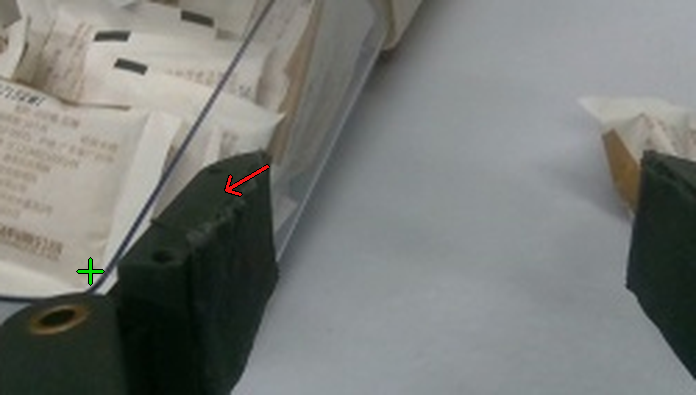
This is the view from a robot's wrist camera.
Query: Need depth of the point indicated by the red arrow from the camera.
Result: approx. 8.8 cm
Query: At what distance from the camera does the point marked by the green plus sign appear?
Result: approx. 13.7 cm
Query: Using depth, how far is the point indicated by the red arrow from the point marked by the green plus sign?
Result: approx. 6.5 cm
